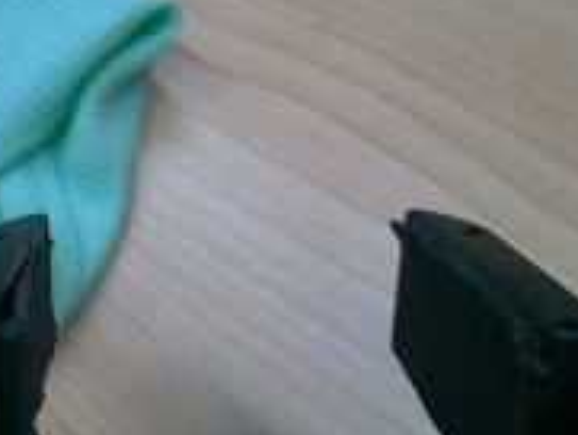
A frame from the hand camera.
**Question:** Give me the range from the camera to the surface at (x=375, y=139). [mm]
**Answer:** About 175 mm from the camera.

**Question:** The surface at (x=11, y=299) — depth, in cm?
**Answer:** Close to 8 cm.

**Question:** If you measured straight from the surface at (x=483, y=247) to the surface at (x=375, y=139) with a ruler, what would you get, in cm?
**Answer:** I'd say 9 cm.

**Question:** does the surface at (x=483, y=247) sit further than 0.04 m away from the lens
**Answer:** yes

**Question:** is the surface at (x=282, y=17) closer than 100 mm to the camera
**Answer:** no

